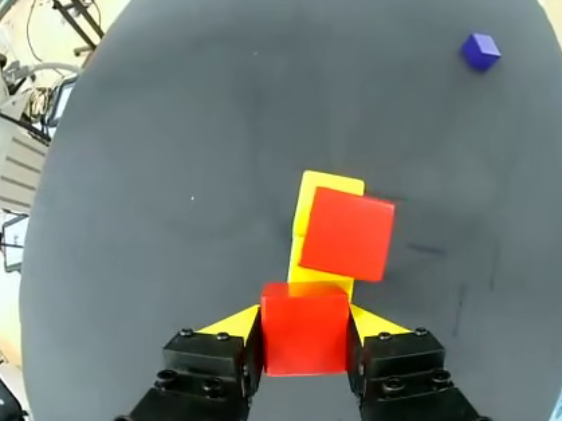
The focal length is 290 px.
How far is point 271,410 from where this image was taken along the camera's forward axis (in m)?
0.195

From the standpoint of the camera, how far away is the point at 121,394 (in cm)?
20.4

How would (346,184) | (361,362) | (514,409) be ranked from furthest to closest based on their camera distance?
(514,409)
(346,184)
(361,362)

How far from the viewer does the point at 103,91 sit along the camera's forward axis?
0.840 feet

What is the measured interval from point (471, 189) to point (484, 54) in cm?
15.4

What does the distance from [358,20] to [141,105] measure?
244 mm

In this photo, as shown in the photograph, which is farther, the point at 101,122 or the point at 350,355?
the point at 101,122

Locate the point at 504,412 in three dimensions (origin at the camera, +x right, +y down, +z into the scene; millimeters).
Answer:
(228, 221, 169)

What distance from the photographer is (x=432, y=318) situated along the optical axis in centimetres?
19.8

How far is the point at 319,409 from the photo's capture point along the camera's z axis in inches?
7.58

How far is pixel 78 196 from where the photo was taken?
0.237m

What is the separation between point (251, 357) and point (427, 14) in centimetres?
37.6

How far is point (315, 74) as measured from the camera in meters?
0.239

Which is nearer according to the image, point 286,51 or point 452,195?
point 452,195

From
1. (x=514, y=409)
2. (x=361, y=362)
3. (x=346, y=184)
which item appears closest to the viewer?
(x=361, y=362)

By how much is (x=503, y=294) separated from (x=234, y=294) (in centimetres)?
24.1

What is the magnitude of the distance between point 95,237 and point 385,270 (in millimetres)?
261

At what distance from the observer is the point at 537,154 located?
21.0 centimetres

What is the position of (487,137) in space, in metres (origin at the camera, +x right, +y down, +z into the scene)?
(0.201, -0.073, 0.218)

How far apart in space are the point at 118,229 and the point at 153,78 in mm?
156

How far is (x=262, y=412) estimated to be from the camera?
0.641 feet

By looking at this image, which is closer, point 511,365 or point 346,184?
point 346,184

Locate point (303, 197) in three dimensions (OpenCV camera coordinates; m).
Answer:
(0.010, -0.006, 0.131)
